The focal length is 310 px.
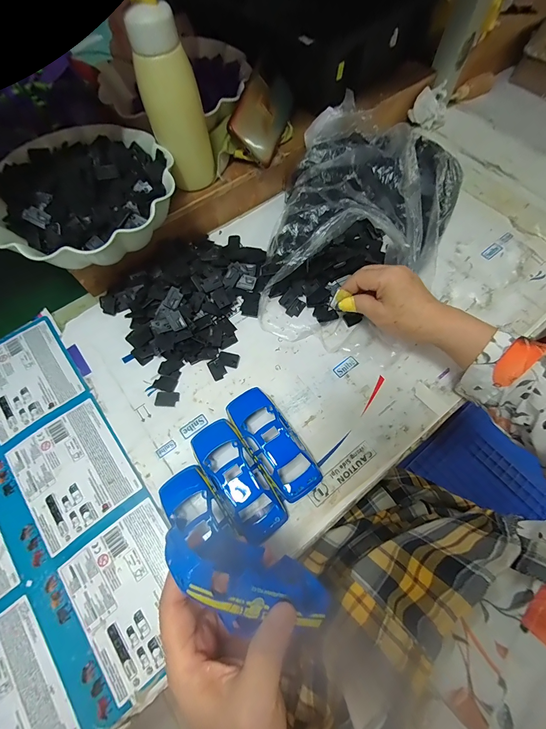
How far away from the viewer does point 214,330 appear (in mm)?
407

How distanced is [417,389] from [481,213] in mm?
325

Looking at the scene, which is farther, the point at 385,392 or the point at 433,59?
the point at 433,59

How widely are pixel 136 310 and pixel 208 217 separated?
0.601 feet

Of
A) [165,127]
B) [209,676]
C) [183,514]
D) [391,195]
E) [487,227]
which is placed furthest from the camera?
[487,227]

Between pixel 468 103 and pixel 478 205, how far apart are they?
27.3cm

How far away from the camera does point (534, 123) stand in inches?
22.89

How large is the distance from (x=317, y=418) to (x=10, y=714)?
389mm

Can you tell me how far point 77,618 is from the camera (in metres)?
0.300

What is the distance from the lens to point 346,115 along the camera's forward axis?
17.75 inches

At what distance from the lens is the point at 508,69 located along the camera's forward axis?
2.162 feet

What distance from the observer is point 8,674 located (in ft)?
0.931

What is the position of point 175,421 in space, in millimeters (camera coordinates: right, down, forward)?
(-117, 68, 371)

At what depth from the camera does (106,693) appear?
0.911ft

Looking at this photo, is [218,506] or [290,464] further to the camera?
[290,464]

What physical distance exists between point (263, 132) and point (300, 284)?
22.9 centimetres

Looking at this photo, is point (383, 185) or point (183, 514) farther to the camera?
point (383, 185)

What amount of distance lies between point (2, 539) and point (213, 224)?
47.6 centimetres

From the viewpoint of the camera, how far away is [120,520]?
1.081 ft

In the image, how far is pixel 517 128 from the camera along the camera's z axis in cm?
57.5

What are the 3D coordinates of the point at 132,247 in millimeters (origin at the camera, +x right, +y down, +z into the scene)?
(-169, -141, 369)

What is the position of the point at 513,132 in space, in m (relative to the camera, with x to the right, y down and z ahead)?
(0.446, -0.430, 0.571)

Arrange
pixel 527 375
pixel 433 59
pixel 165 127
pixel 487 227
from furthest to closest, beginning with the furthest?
pixel 433 59 > pixel 487 227 > pixel 165 127 > pixel 527 375
